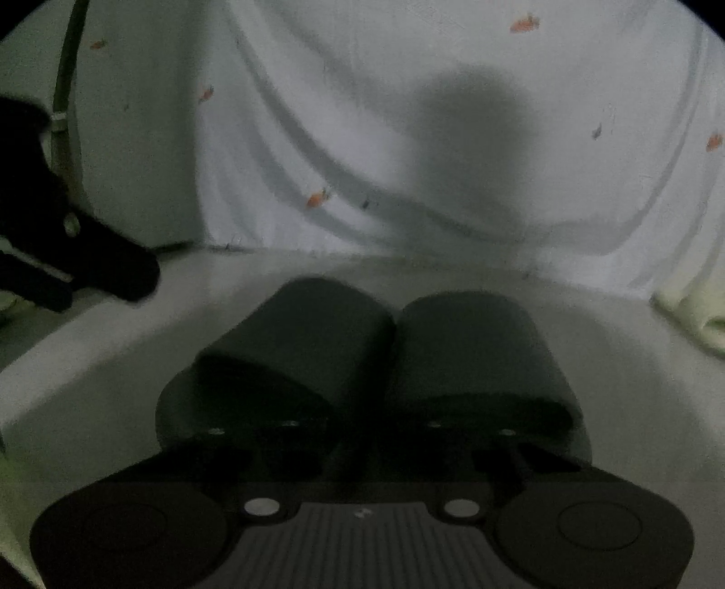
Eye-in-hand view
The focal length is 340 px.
> How far is the spot at pixel x=326, y=118 from where the picture was taken? A rough figure will do. Say it as you would aloud.
sixty-two centimetres
> What's the depth of the spot at pixel x=151, y=390 in this frame? A rough figure will do. Say it as you would aloud.
twenty-seven centimetres
> The spot at pixel x=173, y=84: less than 28 centimetres from camera? Return a boolean.
false
> How far does the spot at pixel x=258, y=127 lie from the point of view of this shot? A rough figure will do. Say it as you would aloud.
sixty-nine centimetres
> Which is closer to the camera if you compare the spot at pixel x=605, y=214 and the spot at pixel x=571, y=315?
the spot at pixel x=571, y=315
> In this picture, how far from the camera is the spot at pixel x=130, y=446? A rough figure will do. Say it as you would aloud.
twenty centimetres
> Measure the spot at pixel x=151, y=390 to the spot at pixel x=571, y=315, straight line. A rough figure will do. Say it as you would aloud.
forty-nine centimetres
> From the spot at pixel x=173, y=84, how far is the spot at pixel x=605, y=214? A rough figure will do. Say it as you would aloud.
one hundred nine centimetres
